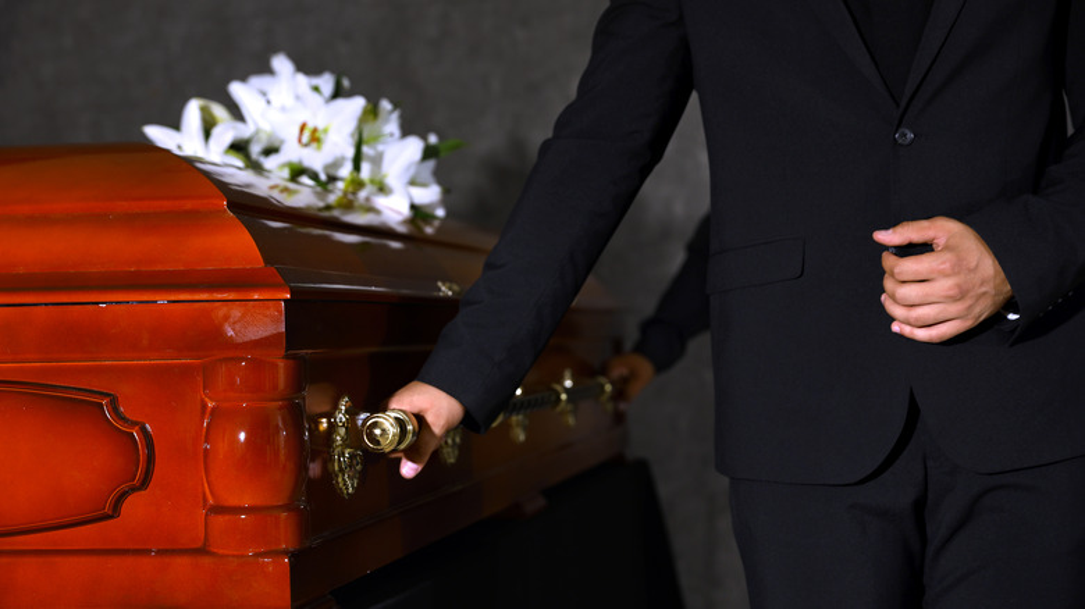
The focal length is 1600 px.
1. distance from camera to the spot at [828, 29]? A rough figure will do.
68 inches
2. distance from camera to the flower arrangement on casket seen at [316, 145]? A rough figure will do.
87 inches
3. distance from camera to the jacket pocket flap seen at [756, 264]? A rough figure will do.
69 inches
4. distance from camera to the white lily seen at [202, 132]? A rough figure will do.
87 inches
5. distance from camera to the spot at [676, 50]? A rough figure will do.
73 inches
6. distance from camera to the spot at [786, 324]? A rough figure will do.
69 inches
